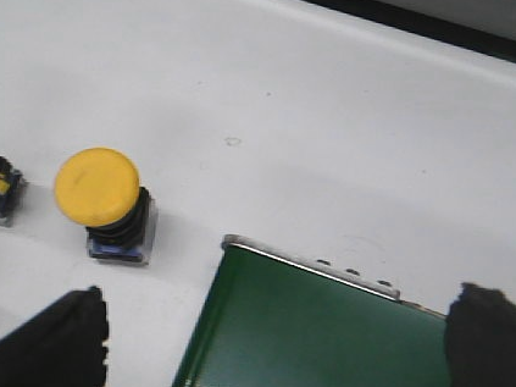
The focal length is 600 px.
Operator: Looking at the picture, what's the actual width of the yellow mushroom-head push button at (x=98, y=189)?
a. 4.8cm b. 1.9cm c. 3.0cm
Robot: c. 3.0cm
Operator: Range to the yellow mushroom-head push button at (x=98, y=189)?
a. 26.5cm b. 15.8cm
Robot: a. 26.5cm
